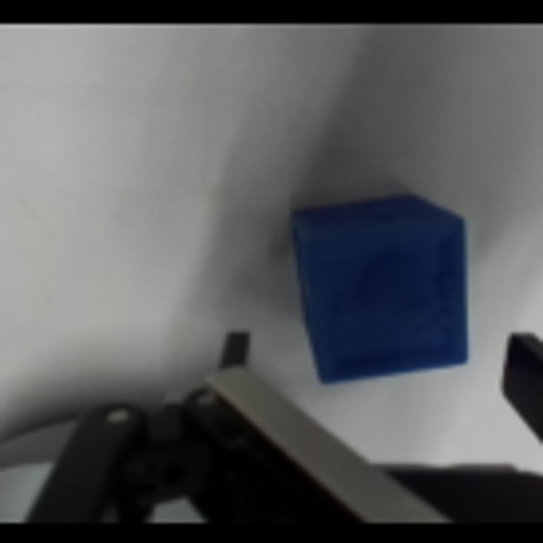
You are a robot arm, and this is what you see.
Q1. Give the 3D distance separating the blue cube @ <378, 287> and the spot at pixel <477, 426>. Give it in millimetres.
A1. Around 123mm.

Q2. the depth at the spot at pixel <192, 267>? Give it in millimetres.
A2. Around 203mm.

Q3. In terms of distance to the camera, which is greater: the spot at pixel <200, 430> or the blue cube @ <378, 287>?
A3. The blue cube @ <378, 287>.

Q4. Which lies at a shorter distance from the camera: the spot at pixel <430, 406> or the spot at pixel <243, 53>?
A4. The spot at pixel <243, 53>.

